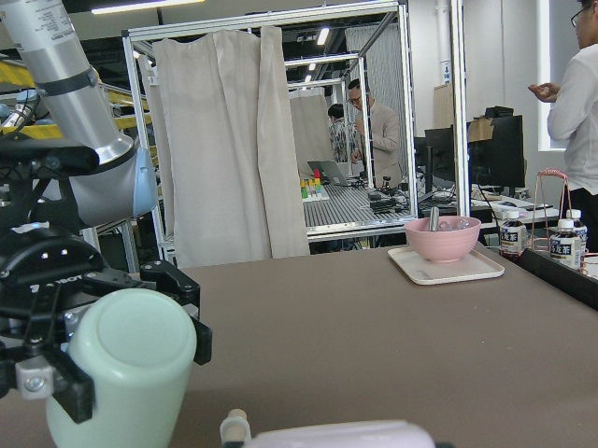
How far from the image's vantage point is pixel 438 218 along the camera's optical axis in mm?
1210

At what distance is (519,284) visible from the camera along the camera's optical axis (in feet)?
3.097

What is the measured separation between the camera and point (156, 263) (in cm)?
40.7

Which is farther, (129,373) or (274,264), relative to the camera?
(274,264)

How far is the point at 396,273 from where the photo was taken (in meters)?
1.108

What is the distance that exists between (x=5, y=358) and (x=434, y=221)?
1.093 meters

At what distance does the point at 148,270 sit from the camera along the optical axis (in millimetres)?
392

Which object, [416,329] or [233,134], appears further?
[233,134]

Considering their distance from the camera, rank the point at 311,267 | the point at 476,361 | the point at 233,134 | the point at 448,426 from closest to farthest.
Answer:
the point at 448,426 → the point at 476,361 → the point at 311,267 → the point at 233,134

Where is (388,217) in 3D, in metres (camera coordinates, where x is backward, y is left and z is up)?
(-2.083, -0.424, 0.027)

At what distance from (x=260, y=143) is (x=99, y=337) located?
167.0 cm

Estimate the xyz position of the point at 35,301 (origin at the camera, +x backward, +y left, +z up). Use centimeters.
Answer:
(-29.8, 18.3, -5.4)

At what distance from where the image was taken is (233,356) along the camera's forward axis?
0.764 meters

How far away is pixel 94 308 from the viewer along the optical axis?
28.4 centimetres

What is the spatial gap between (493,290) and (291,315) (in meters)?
0.435

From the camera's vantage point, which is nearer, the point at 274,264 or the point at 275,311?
the point at 275,311

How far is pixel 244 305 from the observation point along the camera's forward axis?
1002 mm

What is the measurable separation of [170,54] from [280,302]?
4.499 ft

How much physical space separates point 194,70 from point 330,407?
1.655 m

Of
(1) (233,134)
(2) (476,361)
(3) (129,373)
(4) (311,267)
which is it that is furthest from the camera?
(1) (233,134)

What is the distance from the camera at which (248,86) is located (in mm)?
1879

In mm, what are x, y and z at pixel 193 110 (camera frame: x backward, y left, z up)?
(-1895, 466, 492)

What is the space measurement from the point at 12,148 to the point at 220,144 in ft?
5.158
